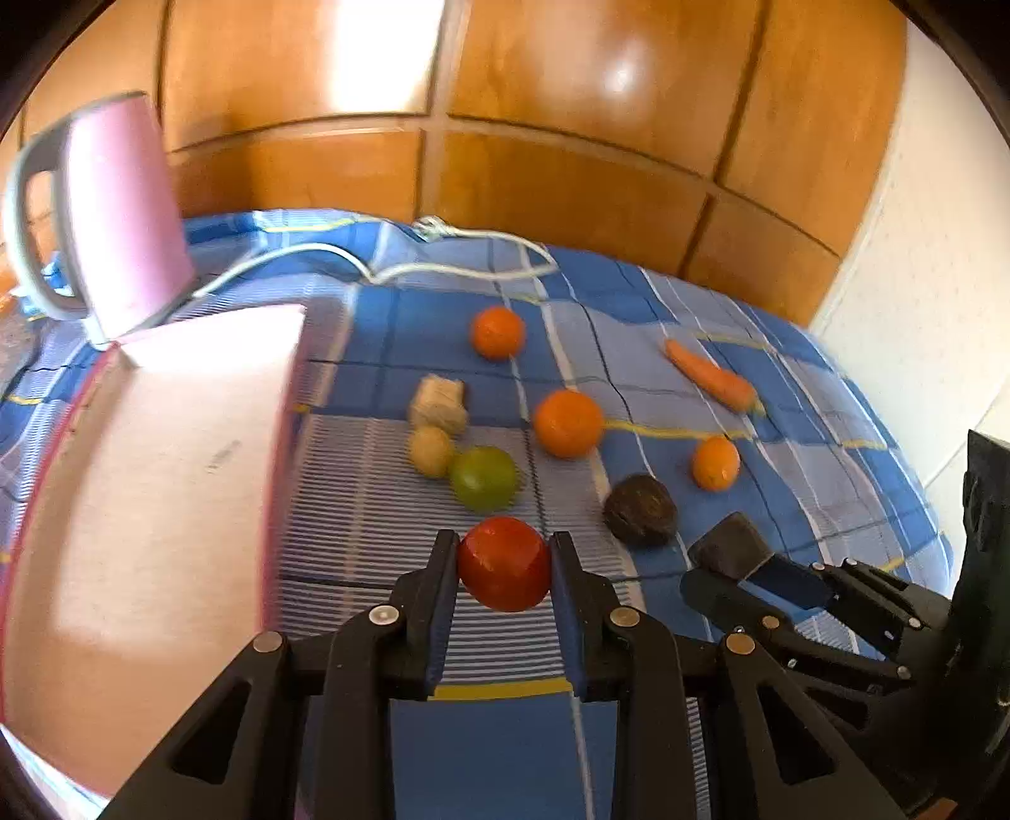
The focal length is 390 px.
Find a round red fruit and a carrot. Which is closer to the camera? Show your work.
Round red fruit: at (504, 571), depth ~ 10.1 cm
Carrot: at (711, 374), depth ~ 30.7 cm
Compare the depths: 10.1 < 30.7
Answer: round red fruit
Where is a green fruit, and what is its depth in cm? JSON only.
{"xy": [483, 477], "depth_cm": 18.1}
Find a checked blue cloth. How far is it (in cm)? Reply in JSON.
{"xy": [788, 392], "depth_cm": 35.5}
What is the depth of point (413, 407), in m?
0.207
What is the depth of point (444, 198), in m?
0.406
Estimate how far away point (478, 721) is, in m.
0.123
